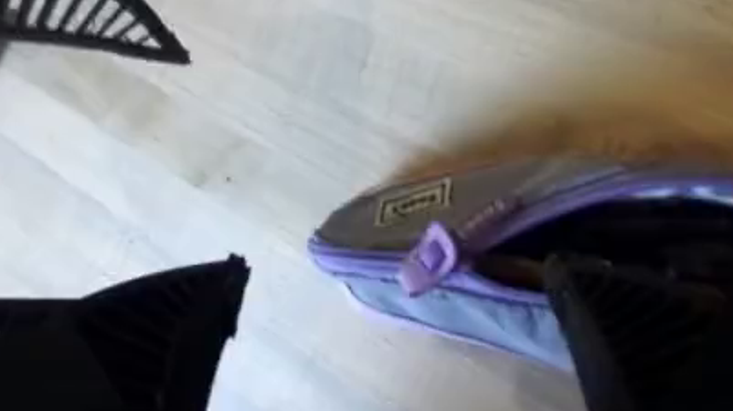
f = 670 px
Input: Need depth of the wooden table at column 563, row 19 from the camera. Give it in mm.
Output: 339 millimetres
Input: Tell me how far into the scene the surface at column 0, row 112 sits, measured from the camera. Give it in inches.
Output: 21.0 inches
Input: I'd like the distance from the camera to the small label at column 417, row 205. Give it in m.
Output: 0.310 metres
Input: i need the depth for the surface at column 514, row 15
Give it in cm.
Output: 35.1 centimetres
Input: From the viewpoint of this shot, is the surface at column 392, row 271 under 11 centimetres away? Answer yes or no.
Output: no
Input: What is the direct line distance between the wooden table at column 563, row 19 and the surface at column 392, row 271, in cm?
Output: 16.6 centimetres
